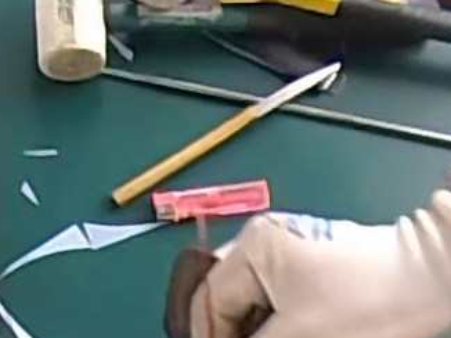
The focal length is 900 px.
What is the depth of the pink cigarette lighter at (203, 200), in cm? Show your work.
Opposite edges: (152, 209), (270, 195)
Real size across the line of sight: about 8.1 cm
Apparent size = sqrt((270 - 152)^2 + (209 - 195)^2) = 119 px
Depth = focal length * real size / apparent size = 900 * 8.1 / 119 = 61.3 cm
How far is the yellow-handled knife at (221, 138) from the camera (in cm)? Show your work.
Opposite edges: (111, 201), (340, 65)
Real size across the line of sight: about 18.5 cm
Apparent size = sqrt((340 - 111)^2 + (201 - 65)^2) = 266 px
Depth = focal length * real size / apparent size = 900 * 18.5 / 266 = 62.6 cm
